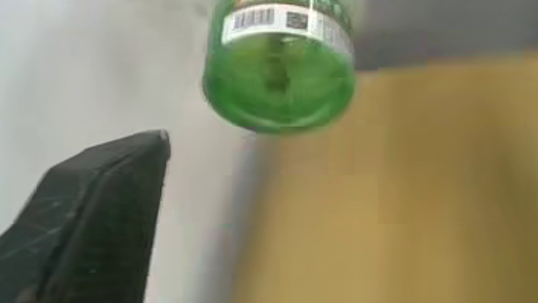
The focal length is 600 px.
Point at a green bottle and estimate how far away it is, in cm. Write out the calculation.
Pixel: (279, 75)
Edge pixels: (208, 51), (352, 51)
Size in pixels = 352 − 208 = 144 px
Actual size ≈ 3.5 cm
Depth = focal length × actual size ÷ size in pixels = 600 × 3.5 ÷ 144 = 14.6 cm
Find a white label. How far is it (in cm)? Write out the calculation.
Pixel: (304, 22)
Edge pixels: (225, 21), (347, 35)
Size in pixels = √((347 − 225)² + (35 − 21)²) = 123 px
Actual size ≈ 3.0 cm
Depth = focal length × actual size ÷ size in pixels = 600 × 3.0 ÷ 123 = 14.6 cm
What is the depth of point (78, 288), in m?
0.065
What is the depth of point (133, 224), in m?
0.081
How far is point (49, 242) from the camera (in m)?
0.065
